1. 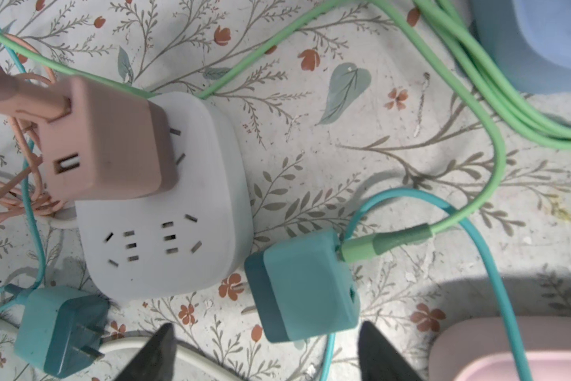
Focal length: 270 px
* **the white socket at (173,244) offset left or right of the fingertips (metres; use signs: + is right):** -0.046
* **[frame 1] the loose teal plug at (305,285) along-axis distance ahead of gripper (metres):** 0.027
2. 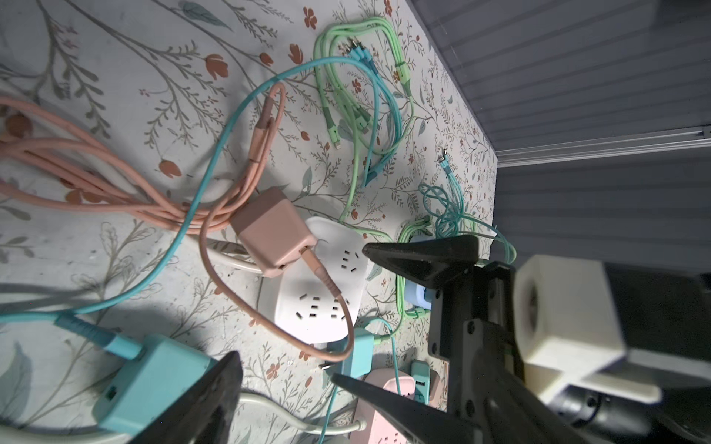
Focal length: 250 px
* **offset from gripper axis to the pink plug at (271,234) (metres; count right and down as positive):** [-0.054, -0.007]
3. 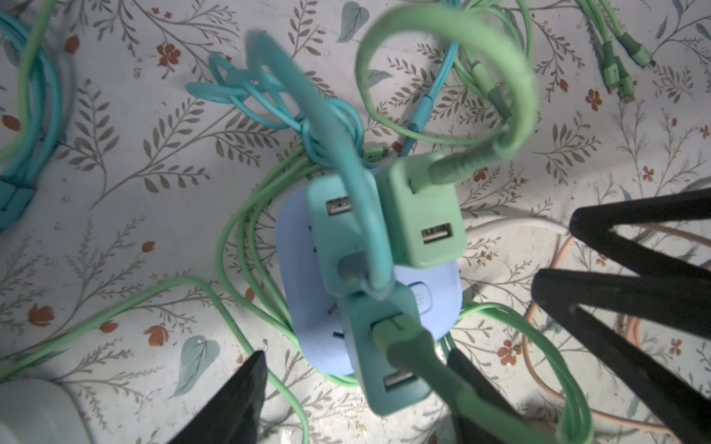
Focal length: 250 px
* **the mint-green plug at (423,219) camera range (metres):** 0.092
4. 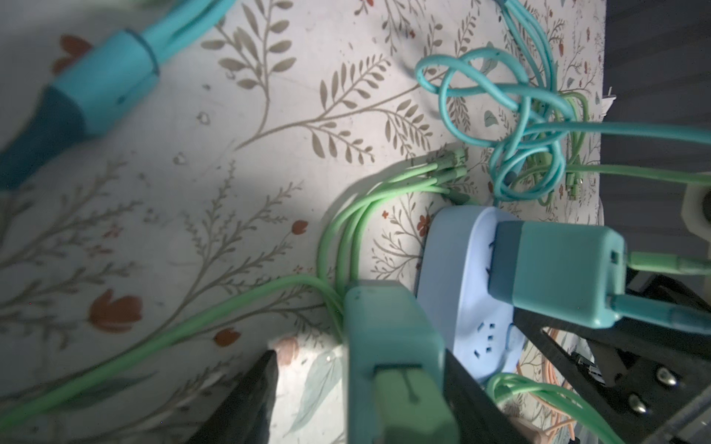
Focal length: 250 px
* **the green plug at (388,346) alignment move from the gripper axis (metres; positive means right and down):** [0.010, -0.024]
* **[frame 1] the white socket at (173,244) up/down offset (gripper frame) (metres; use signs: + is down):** -0.001
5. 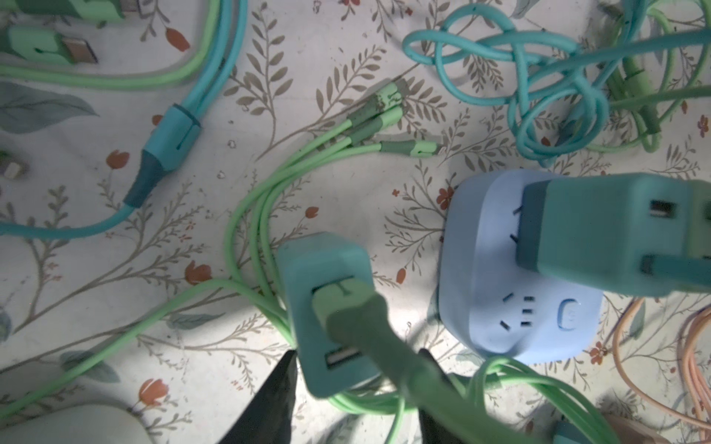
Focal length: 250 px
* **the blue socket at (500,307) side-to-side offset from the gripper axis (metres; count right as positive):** 0.075
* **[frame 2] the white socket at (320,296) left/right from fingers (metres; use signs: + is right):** -0.028
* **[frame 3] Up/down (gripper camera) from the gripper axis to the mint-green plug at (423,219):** up
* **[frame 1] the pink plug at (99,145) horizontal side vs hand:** left
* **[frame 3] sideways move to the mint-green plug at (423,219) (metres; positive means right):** 0.026
